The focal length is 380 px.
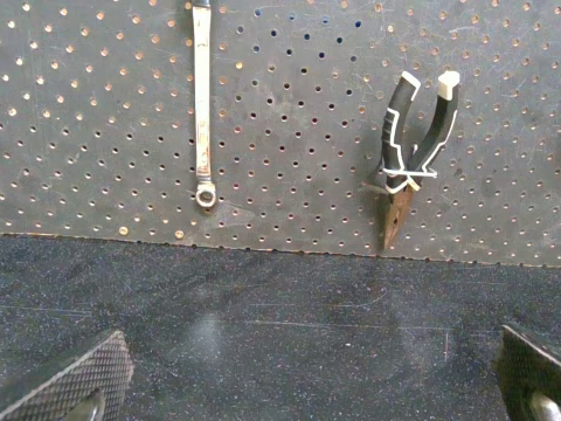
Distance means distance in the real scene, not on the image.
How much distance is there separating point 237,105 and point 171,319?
17.9 cm

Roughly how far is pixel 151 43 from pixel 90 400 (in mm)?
277

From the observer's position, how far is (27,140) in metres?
0.333

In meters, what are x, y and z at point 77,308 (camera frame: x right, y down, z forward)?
(-0.156, 0.075, 0.300)

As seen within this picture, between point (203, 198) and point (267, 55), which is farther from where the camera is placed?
point (203, 198)

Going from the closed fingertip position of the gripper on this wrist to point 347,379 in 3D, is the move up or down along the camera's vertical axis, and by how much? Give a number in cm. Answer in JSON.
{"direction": "down", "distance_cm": 8.1}

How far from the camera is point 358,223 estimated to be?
365 mm

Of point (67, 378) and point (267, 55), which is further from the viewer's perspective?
point (267, 55)

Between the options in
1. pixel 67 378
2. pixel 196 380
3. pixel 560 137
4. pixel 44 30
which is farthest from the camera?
pixel 560 137

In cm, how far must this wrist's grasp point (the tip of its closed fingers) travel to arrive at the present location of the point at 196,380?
18.5

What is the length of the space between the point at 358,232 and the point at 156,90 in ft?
0.723

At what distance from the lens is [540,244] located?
1.209 ft

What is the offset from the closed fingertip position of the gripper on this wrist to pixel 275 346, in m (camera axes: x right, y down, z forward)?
(-0.010, 0.065, 0.184)

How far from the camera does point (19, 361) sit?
0.844 feet

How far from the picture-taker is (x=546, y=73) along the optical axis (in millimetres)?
301

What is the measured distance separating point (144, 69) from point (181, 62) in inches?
1.21

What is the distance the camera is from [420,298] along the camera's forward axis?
33.4 centimetres

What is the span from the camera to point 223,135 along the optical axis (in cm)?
32.9

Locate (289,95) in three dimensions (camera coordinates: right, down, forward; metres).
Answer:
(0.008, -0.095, 0.314)

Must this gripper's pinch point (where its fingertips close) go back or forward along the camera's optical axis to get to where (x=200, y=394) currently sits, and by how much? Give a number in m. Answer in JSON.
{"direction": "forward", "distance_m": 0.149}

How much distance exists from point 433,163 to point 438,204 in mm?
60

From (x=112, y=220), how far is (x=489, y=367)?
345 mm

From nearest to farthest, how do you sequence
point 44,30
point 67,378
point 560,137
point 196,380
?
point 67,378 → point 196,380 → point 44,30 → point 560,137

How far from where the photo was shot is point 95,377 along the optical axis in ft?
0.289

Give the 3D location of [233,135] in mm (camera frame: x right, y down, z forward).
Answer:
(-40, -65, 329)

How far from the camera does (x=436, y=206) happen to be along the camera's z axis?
35.5 centimetres

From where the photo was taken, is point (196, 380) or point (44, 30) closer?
point (196, 380)
